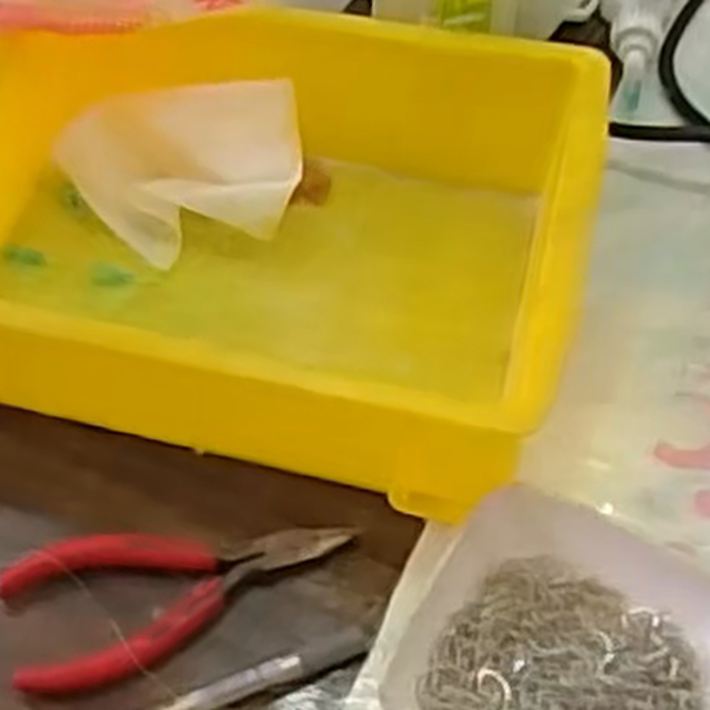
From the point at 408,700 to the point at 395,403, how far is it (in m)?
0.093

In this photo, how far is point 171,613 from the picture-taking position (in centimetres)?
38.6

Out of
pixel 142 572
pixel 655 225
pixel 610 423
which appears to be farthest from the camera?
pixel 655 225

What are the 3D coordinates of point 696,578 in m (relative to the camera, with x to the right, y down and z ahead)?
(0.108, 0.071, 0.392)

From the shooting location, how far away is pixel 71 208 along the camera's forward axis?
50.0cm

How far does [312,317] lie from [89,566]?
0.136 m

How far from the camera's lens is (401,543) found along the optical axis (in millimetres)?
400

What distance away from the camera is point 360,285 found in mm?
482

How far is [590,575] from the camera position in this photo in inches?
15.80

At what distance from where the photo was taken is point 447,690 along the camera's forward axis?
37.1 cm

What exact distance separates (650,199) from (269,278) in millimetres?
162

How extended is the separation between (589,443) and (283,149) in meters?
0.162

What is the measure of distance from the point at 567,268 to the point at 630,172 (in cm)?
13.5

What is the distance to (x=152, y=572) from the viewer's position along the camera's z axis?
0.395 metres

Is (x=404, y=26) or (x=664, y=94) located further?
(x=664, y=94)

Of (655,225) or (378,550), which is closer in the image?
(378,550)

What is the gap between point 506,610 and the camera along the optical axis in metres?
0.384

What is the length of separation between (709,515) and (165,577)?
189 mm

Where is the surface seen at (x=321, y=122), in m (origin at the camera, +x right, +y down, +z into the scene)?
(-0.014, -0.097, 0.494)

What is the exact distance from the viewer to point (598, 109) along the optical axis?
439 mm

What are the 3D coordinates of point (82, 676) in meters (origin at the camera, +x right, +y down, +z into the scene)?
(-0.086, 0.101, 0.368)

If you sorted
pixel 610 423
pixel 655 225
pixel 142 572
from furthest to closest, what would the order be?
pixel 655 225 → pixel 610 423 → pixel 142 572

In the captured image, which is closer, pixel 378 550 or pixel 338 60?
pixel 378 550
